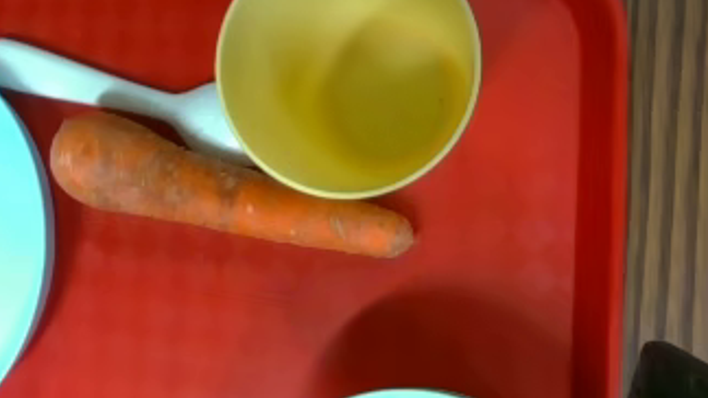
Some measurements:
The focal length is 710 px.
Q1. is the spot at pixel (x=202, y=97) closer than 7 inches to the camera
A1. Nope.

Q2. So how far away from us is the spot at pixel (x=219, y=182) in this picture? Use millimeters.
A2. 265

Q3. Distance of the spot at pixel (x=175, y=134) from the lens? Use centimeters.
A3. 29.7

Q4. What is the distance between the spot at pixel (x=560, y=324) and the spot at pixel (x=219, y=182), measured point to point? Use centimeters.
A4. 13.4

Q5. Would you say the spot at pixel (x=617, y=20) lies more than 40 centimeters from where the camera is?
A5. Nope.

